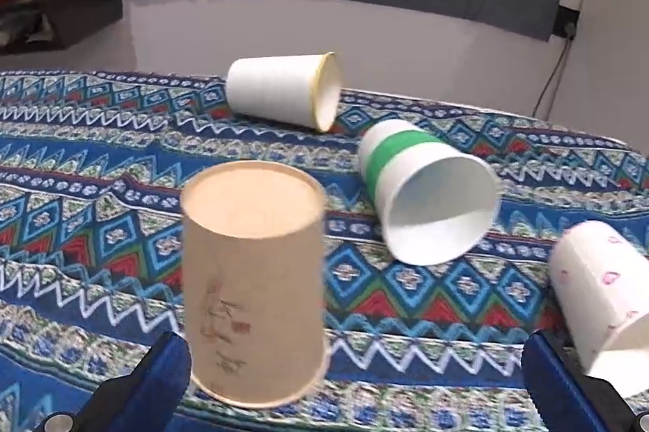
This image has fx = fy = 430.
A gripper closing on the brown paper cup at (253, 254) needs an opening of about 52 mm.
